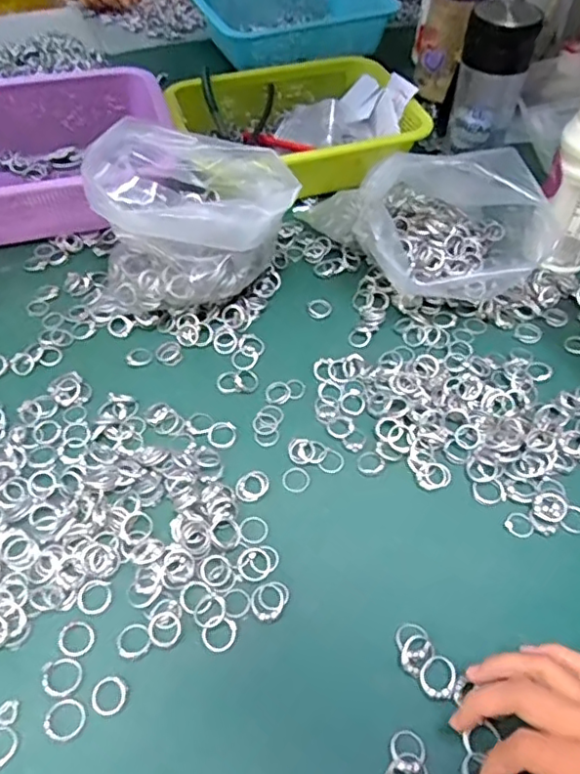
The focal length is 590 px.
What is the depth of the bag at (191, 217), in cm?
52.0
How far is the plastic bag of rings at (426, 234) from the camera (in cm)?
53.2
